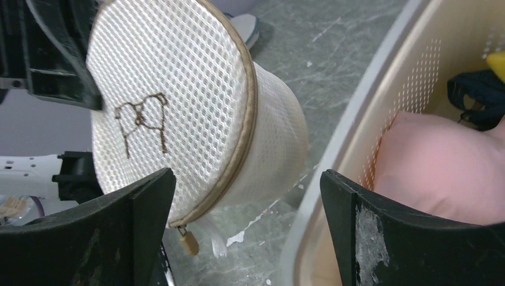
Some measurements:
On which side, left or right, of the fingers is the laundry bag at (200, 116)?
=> For the laundry bag at (200, 116), it's left.
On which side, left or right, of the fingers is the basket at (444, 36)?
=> For the basket at (444, 36), it's right.
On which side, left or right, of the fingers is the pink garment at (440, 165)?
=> For the pink garment at (440, 165), it's right.
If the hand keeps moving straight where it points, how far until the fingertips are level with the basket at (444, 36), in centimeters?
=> The basket at (444, 36) is 17.1 cm ahead.
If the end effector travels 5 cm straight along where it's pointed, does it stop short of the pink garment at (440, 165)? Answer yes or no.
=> No.
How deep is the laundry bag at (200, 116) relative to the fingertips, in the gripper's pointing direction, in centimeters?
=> Roughly 2.8 cm ahead of the tips.
